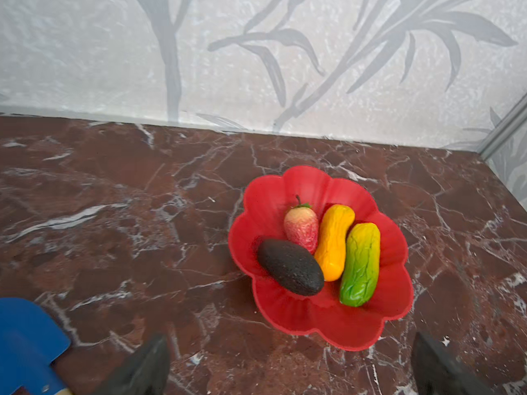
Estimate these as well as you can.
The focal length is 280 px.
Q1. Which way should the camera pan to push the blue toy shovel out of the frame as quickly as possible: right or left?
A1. right

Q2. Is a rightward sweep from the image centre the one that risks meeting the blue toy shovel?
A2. no

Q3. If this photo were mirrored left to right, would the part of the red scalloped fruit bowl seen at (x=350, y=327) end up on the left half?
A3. yes

